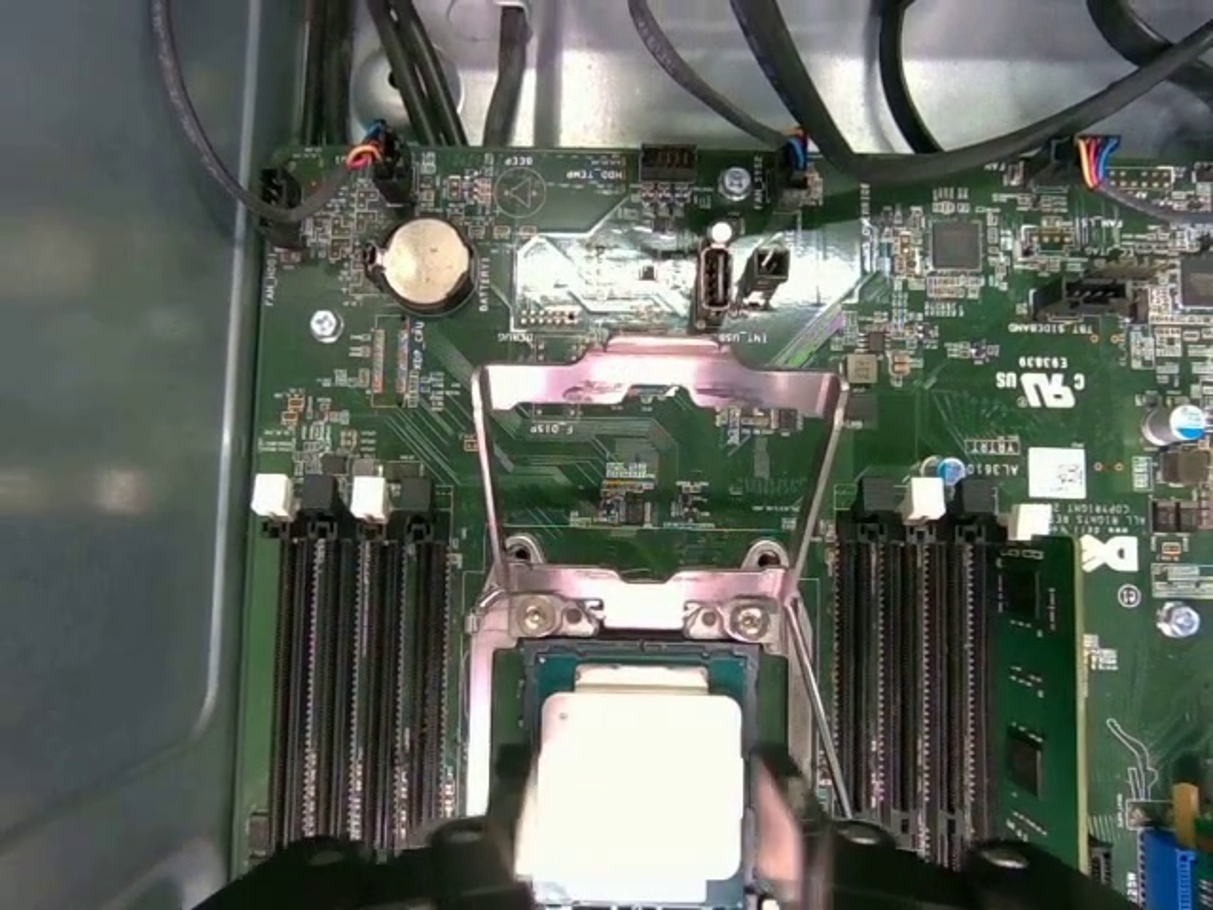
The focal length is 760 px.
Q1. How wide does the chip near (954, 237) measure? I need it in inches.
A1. 0.5in

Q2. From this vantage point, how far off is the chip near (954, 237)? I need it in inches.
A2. 6.9in

